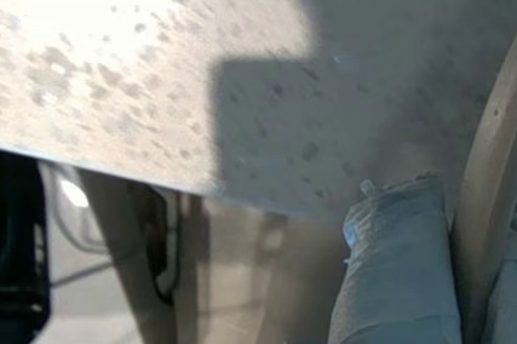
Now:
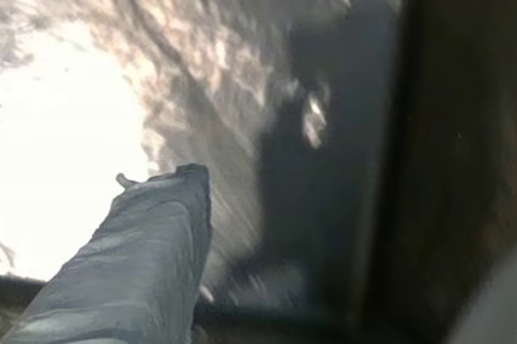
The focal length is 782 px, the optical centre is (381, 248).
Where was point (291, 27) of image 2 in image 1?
out of view
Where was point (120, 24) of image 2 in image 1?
out of view
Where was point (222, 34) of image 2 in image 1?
out of view
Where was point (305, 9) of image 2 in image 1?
out of view
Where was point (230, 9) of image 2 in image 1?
out of view
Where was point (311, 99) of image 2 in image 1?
out of view
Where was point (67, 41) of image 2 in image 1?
out of view
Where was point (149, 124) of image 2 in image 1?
out of view
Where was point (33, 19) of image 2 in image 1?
out of view
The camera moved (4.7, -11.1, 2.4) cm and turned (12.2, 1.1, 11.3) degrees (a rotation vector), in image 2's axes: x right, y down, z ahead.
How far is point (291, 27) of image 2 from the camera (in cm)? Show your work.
Match in image 1: out of view, so can't triangulate
Depth ~ 43.9 cm
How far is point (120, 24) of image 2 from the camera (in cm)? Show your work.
Match in image 1: out of view, so can't triangulate
Depth ~ 42.0 cm
